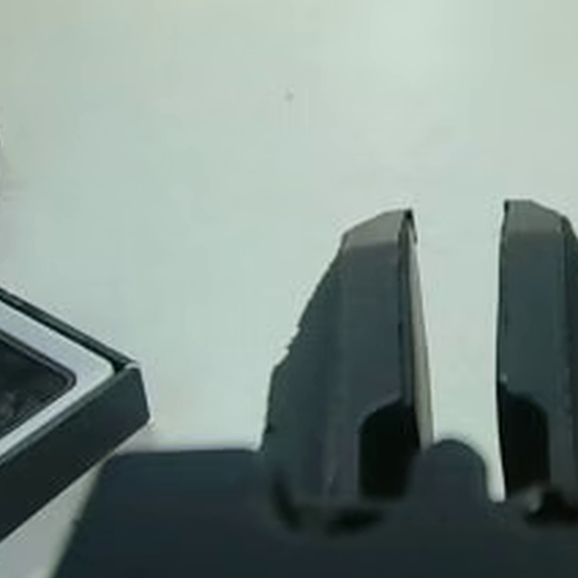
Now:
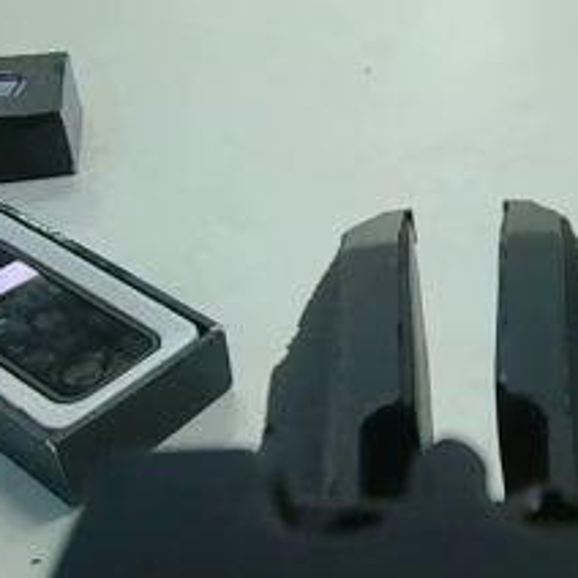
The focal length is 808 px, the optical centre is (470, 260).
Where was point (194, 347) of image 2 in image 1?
[109, 386]
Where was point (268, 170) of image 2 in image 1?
[189, 200]
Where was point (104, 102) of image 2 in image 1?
[22, 132]
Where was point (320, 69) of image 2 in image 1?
[243, 96]
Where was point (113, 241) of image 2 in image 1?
[30, 276]
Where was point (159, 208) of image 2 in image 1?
[77, 241]
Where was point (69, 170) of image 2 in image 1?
out of view
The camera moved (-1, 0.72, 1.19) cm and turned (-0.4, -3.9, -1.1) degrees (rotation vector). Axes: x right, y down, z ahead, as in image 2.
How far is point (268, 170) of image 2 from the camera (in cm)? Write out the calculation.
Match in image 1: (189, 200)
Lens distortion: small
Corrected for the turn = (189, 200) rotated by (0.4, 3.9, 1.1) degrees = (250, 191)
Shift in y = 191 - 170 = 21 px
Pixels from centre = 191 - 260 = -69 px
Depth = (focal length * move down - pixels from centre * move ahead) / shift = (808 * 0.72 - (-69) * 1.19) / 21 = (581.76 - (-82.11)) / 21 = 663.87 / 21 = 31.6 cm
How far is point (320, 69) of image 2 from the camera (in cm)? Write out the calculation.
Match in image 1: (243, 96)
Lens distortion: small
Corrected for the turn = (243, 96) rotated by (0.4, 3.9, 1.1) degrees = (304, 89)
Shift in y = 89 - 69 = 20 px
Pixels from centre = 89 - 260 = -171 px
Depth = (focal length * move down - pixels from centre * move ahead) / shift = (808 * 0.72 - (-171) * 1.19) / 20 = (581.76 - (-203.49)) / 20 = 785.25 / 20 = 39.3 cm
